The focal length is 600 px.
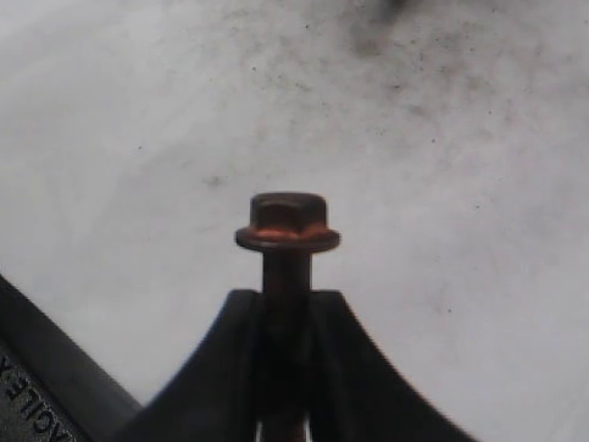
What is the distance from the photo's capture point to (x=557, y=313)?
0.30 metres

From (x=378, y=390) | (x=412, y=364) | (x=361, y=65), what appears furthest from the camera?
(x=361, y=65)

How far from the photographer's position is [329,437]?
0.295 ft

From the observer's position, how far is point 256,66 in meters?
0.41

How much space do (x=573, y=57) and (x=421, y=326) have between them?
0.19 m

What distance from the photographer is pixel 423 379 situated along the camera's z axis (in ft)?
0.99

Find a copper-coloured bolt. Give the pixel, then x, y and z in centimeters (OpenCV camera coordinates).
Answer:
(287, 230), at (-0.1, 0.2, 11.1)

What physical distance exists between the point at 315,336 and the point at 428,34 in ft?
1.11

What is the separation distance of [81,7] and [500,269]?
384 mm

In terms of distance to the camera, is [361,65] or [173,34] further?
[173,34]

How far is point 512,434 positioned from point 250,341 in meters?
0.23

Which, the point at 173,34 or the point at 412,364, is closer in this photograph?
the point at 412,364

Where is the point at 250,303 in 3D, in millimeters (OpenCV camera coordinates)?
(-8, 15, 109)

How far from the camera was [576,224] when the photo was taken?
0.32 meters

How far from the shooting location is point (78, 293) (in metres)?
0.36

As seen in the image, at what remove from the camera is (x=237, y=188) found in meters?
0.37

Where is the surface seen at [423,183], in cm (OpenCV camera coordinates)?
(7.5, -2.2, 34.9)

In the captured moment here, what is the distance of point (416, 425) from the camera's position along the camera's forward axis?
0.247 feet
